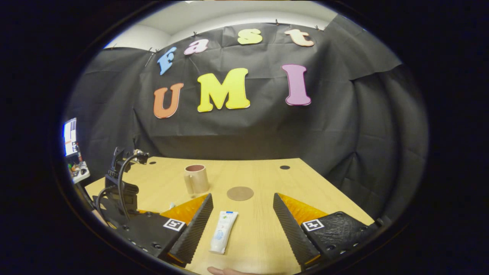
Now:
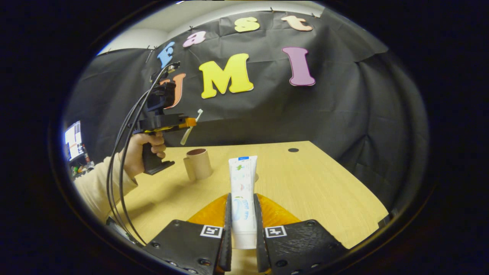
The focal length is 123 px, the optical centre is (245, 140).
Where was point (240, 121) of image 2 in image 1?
[235, 137]
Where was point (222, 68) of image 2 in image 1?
[220, 82]
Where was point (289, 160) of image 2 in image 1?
[280, 177]
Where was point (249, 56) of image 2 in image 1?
[248, 71]
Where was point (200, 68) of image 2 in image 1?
[198, 79]
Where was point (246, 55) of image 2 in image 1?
[246, 70]
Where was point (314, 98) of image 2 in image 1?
[308, 117]
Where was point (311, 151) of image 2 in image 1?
[301, 169]
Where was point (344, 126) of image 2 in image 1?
[334, 144]
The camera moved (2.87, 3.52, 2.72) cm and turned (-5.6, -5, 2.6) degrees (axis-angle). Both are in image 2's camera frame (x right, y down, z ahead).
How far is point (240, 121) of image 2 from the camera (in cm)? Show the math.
Match in image 1: (235, 137)
Lens distortion: small
Corrected for the turn = (235, 137) rotated by (5.6, 5, -2.6) degrees = (245, 125)
Shift in x = 245 − 240 = 5 px, too small to triangulate
Depth ≈ 71.7 cm
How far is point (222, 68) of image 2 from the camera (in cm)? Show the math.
Match in image 1: (220, 82)
Lens distortion: too large to triangulate
Depth ≈ 66.5 cm
